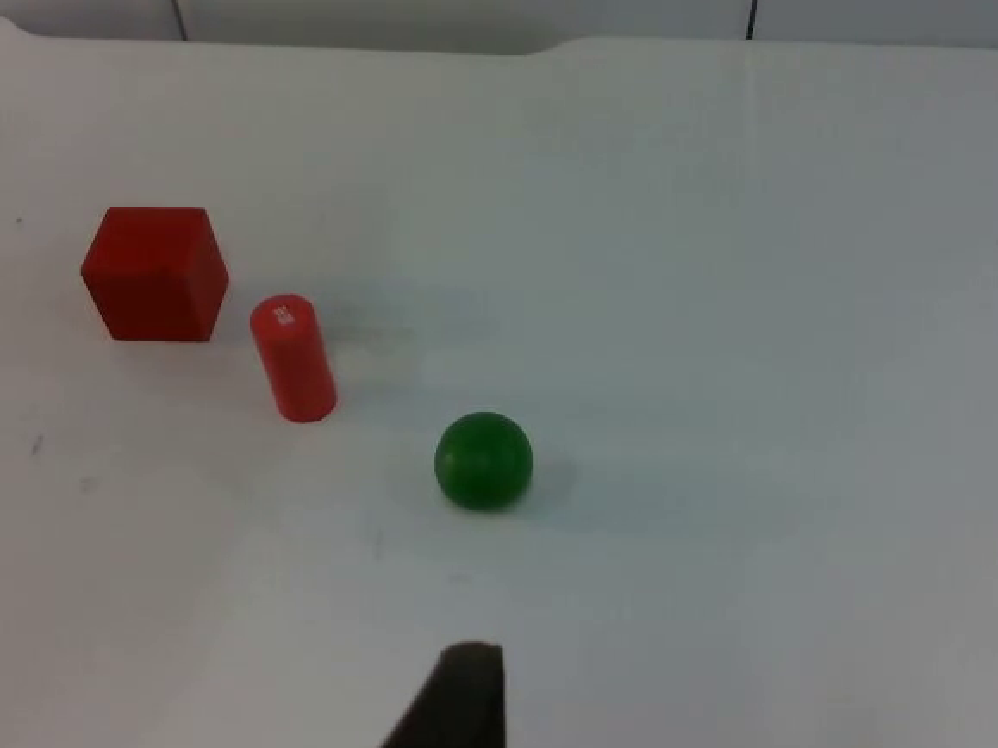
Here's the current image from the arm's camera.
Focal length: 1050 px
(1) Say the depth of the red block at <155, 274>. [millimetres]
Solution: 510
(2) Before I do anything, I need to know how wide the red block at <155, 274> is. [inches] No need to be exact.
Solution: 3
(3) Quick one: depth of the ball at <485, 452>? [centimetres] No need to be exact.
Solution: 46
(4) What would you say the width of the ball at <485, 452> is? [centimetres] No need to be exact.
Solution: 4
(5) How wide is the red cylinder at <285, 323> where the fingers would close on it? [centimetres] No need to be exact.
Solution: 3
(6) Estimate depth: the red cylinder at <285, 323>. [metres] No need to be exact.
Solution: 0.47
